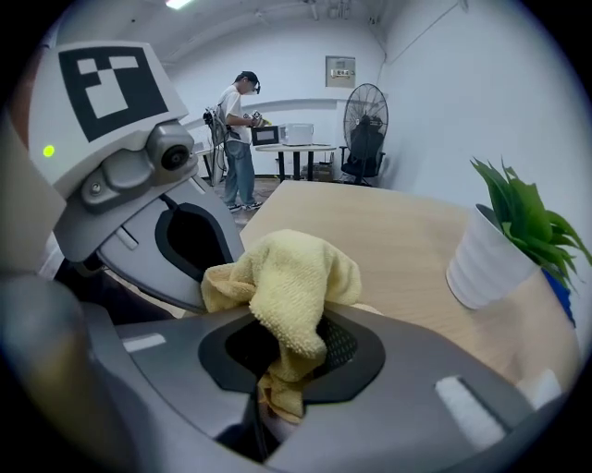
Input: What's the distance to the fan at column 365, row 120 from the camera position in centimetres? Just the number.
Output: 120.6
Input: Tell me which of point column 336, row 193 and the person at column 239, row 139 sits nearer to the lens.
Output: point column 336, row 193
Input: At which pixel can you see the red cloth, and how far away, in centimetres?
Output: not visible
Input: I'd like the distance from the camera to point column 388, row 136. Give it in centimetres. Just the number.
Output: 157.0
